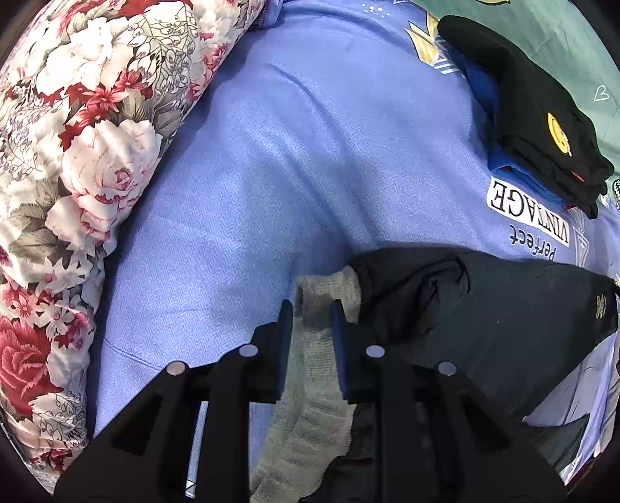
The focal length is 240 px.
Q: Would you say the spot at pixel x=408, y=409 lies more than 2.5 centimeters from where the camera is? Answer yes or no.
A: Yes
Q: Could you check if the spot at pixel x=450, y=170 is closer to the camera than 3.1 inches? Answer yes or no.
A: No
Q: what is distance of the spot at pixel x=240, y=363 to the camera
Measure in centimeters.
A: 6.9 centimeters
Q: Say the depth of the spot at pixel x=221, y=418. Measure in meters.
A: 0.047 meters
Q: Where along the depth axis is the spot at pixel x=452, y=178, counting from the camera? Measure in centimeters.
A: 15.3 centimeters
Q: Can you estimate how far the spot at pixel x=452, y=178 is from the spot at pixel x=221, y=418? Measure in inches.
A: 7.7 inches
